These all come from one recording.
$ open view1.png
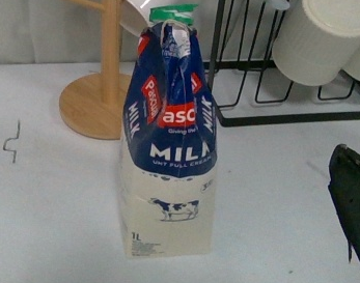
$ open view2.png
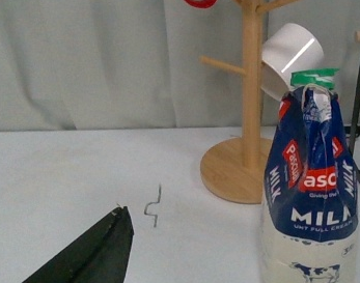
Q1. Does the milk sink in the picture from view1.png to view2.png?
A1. yes

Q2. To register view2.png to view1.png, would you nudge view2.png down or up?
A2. up

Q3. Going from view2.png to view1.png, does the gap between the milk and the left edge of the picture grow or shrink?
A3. shrink

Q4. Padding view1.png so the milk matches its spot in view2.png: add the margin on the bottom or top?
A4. top

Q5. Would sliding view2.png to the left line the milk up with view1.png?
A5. yes

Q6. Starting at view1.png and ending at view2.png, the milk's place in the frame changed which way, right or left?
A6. right

